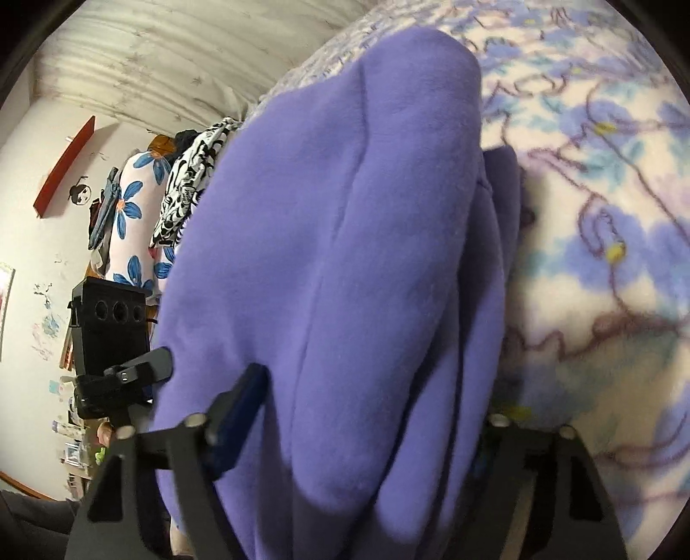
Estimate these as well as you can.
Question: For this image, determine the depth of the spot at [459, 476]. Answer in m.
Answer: about 0.063 meters

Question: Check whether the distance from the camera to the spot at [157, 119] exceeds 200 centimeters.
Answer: no

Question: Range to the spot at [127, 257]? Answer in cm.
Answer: about 71.5 centimeters

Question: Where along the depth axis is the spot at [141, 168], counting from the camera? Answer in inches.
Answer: about 28.7 inches

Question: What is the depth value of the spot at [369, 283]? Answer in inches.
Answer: about 2.6 inches

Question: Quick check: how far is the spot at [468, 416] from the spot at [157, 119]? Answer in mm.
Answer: about 1879 millimeters

